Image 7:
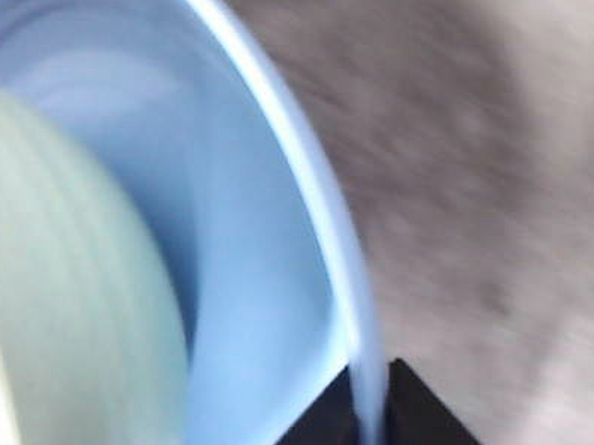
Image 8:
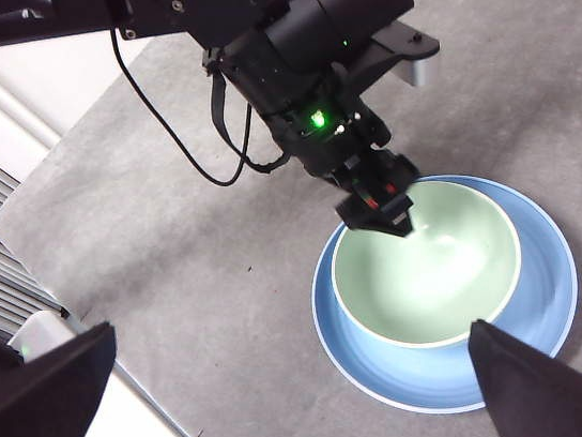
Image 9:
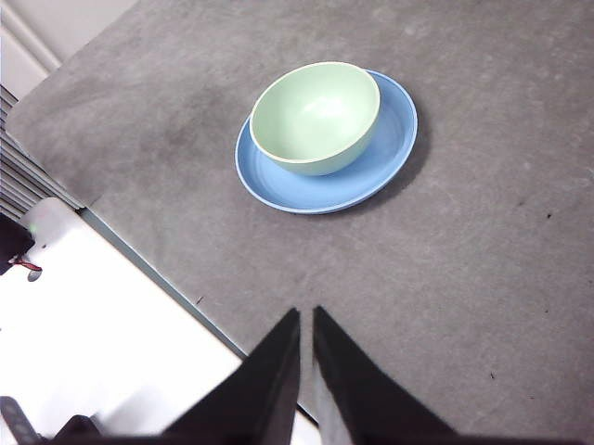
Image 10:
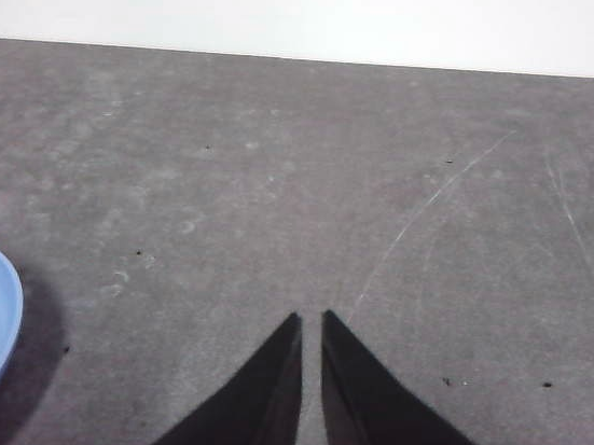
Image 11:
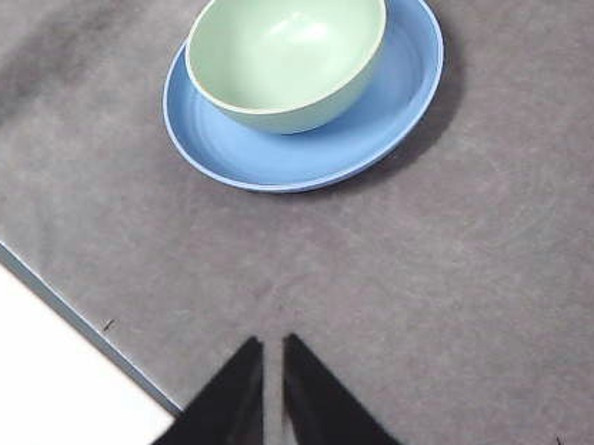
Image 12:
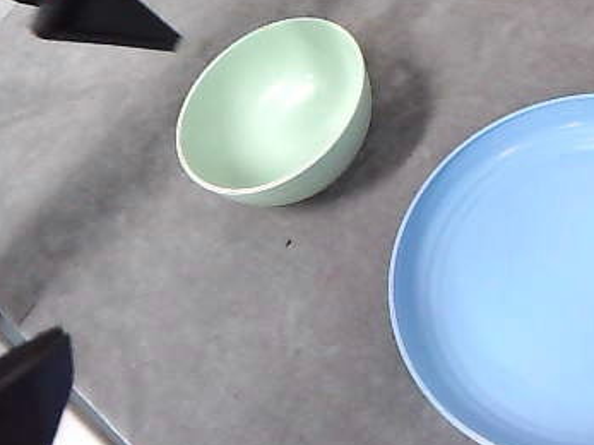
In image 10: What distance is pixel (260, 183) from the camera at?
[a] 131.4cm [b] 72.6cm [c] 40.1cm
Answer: [c]
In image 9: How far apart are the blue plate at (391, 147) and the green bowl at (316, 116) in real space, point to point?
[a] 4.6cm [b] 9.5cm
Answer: [b]
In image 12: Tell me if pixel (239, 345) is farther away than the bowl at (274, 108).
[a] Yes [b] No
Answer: [b]
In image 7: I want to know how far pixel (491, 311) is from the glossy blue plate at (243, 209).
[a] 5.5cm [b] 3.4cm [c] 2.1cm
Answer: [a]
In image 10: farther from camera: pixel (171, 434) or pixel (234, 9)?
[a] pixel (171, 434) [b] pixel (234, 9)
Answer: [b]
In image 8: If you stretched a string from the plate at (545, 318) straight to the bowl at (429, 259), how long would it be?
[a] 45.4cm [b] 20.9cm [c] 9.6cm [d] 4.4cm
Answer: [c]
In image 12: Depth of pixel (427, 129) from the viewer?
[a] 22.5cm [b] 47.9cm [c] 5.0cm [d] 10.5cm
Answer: [b]
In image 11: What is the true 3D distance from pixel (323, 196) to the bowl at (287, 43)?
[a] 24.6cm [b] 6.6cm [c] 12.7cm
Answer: [c]
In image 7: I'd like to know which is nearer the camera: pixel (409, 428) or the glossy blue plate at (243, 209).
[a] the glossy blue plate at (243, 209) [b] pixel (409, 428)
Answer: [b]
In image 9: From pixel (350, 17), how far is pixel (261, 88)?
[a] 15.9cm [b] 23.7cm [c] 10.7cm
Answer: [a]
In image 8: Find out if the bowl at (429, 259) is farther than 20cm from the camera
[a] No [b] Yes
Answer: [b]
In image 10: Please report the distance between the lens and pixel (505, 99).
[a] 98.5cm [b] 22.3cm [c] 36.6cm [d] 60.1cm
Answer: [d]
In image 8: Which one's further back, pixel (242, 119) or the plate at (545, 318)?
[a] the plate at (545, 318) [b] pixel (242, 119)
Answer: [b]
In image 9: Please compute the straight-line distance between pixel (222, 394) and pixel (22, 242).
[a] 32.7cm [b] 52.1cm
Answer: [b]
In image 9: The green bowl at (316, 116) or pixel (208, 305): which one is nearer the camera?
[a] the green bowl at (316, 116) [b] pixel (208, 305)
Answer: [b]
